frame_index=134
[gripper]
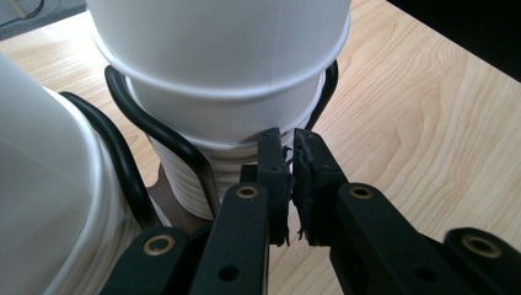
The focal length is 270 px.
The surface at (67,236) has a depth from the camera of 7 centimeters.
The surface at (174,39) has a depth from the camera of 7 centimeters.
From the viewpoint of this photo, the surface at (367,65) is 32 centimeters away.
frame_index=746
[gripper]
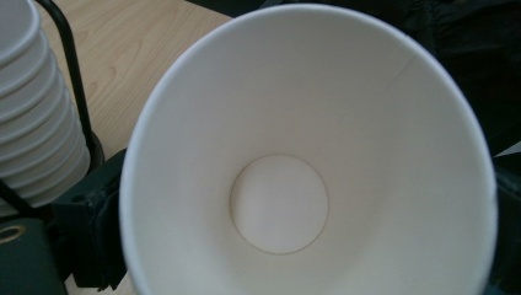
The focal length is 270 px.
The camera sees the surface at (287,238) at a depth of 14 centimeters.
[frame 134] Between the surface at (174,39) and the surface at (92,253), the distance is 6 centimeters.
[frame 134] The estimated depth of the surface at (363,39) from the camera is 35 centimeters.
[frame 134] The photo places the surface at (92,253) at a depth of 8 centimeters.
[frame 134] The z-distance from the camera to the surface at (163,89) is 8 centimeters.
